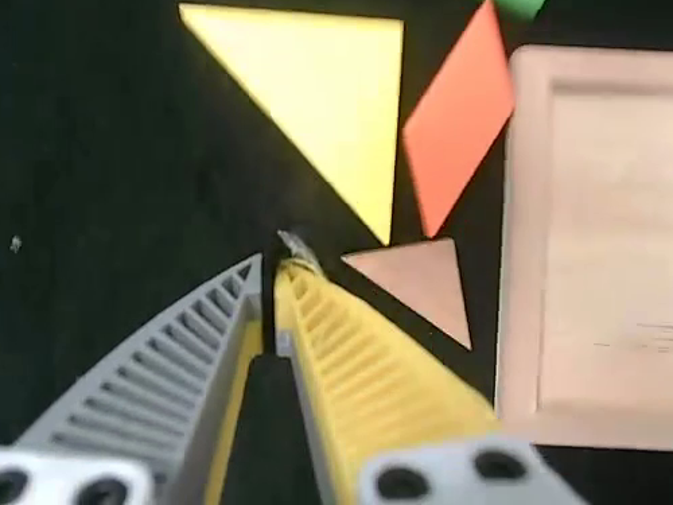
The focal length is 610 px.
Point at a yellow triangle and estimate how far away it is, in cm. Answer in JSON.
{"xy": [314, 96], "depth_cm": 18.3}
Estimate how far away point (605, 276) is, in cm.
18.7
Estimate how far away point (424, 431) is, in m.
0.081
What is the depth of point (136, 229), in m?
0.186
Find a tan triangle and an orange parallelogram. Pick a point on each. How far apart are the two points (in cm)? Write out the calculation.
Tan triangle: at (421, 282), depth ≈ 18.4 cm
Orange parallelogram: at (459, 117), depth ≈ 18.1 cm
Offset in the image plane ≈ 5.0 cm
Depth offset = 18.4 − 18.1 = 0.3 cm
Distance = √(offset in the image plane² + depth offset²) = √(5.0² + 0.3²) = 5.0 cm
